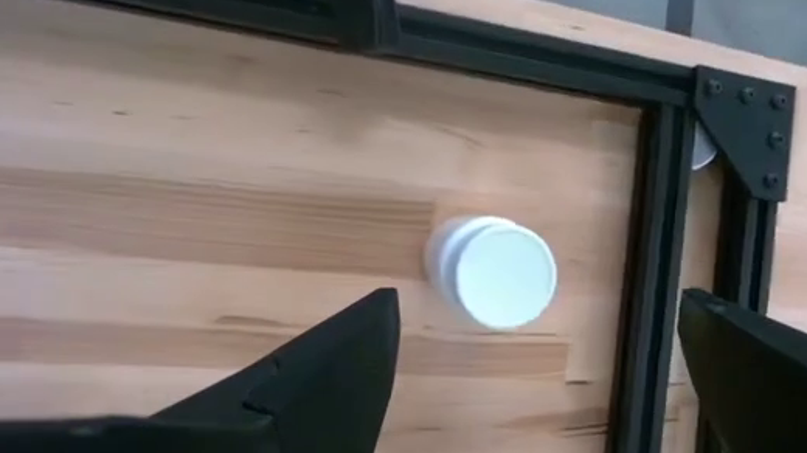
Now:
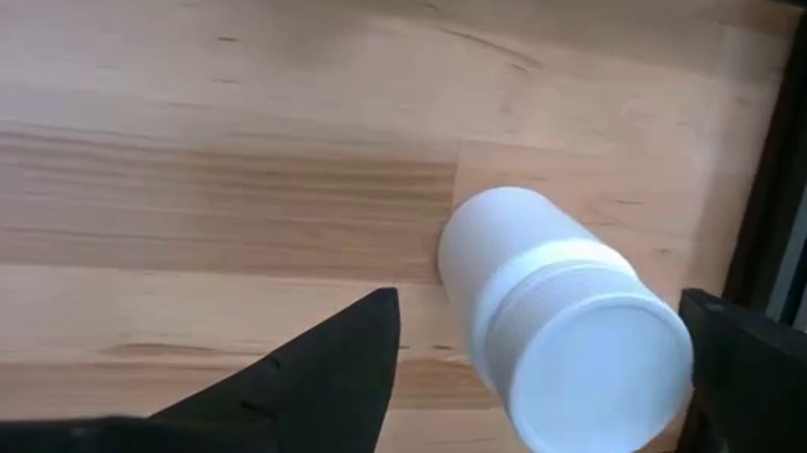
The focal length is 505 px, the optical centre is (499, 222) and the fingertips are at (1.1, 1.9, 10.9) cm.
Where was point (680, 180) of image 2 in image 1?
[580, 213]
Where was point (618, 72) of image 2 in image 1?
[530, 147]
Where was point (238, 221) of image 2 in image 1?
[302, 235]
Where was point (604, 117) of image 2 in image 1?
[525, 174]
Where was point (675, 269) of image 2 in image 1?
[587, 273]
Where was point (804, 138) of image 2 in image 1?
[651, 183]
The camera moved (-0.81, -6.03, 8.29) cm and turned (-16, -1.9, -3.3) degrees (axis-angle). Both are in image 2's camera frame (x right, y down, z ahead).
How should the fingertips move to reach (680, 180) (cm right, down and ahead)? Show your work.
In image 1: (580, 213)
Lens distortion: small
Without the rotation = (580, 213) rotated by (16, 1.9, 3.3) degrees = (606, 73)
Parallax in y = 73 − 180 = -107 px
Pixels from centre = 73 − 222 = -149 px
Depth = (focal length × move down − pixels from centre × move ahead) / parallax = (505 × (-6.03) − (-149) × 8.29) / (-107) = (-3045.15 − (-1235.21)) / (-107) = -1809.94 / (-107) = 16.9 cm
Right of the camera = (x − centre x) × depth / focal length = (680 − 499) × 16.9 / 505 = 6.1 cm
Down from the camera = (y − centre y) × depth / focal length = (180 − 222) × 16.9 / 505 = -1.4 cm
Offset = (right, down, depth) − fingertips = (6.1, -1.4, 16.9) − (1.1, 1.9, 10.9) = (5.0, -3.3, 6.0) cm
Between the fingers? no
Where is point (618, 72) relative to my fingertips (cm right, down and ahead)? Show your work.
In image 1: (530, 147)
Lens distortion: small
Without the rotation = (530, 147) rotated by (16, 1.9, 3.3) degrees = (559, -5)
Parallax in y = -5 − 72 = -77 px
Pixels from centre = -5 − 222 = -227 px
Depth = (focal length × move down − pixels from centre × move ahead) / parallax = (505 × (-6.03) − (-227) × 8.29) / (-77) = (-3045.15 − (-1881.83)) / (-77) = -1163.32 / (-77) = 15.1 cm
Right of the camera = (x − centre x) × depth / focal length = (618 − 499) × 15.1 / 505 = 3.6 cm
Down from the camera = (y − centre y) × depth / focal length = (72 − 222) × 15.1 / 505 = -4.5 cm
Offset = (right, down, depth) − fingertips = (3.6, -4.5, 15.1) − (1.1, 1.9, 10.9) = (2.5, -6.4, 4.2) cm
Between the fingers? no
